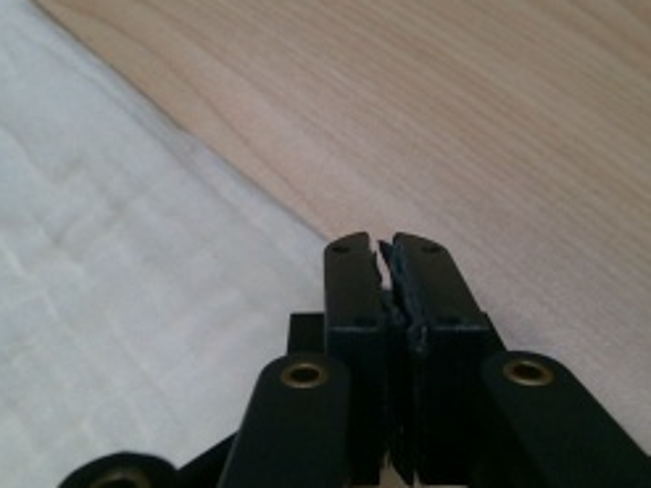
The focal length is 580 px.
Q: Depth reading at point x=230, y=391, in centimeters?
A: 11.9 centimeters.
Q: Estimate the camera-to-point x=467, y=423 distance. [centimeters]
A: 7.5 centimeters.
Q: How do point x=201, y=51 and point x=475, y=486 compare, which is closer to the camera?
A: Point x=475, y=486.
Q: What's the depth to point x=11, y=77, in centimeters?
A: 16.7 centimeters.
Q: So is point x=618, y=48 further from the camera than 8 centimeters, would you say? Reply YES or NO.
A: YES.
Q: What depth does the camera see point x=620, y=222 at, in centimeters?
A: 13.0 centimeters.
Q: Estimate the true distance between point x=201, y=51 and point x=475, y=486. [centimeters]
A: 13.8 centimeters.
